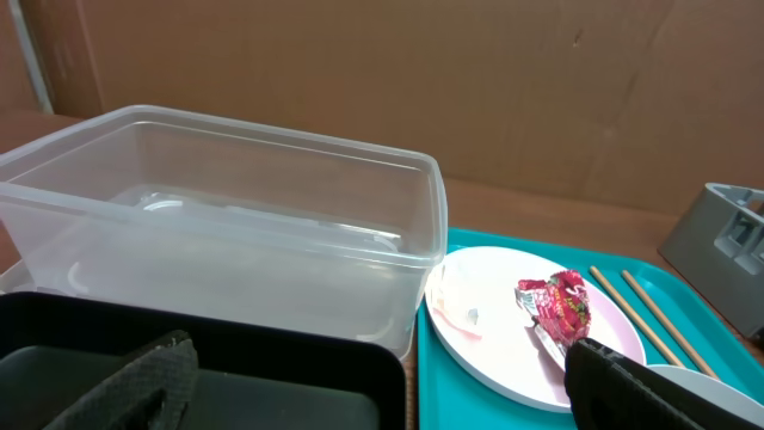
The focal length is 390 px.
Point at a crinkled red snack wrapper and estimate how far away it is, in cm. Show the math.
Location: (553, 299)
Endpoints: (542, 280), (587, 333)
Size in the image = √((587 - 542)² + (333 - 280)²) = 70 px
Real size ≈ 6.2 cm
Distance = focal length × real size / size in the image = 390 × 6.2 / 70 = 34.5 cm
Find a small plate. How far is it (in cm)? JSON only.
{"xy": [497, 350], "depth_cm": 31.4}
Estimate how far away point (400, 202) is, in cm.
41.2
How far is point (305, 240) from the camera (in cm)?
23.6
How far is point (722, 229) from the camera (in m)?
0.438
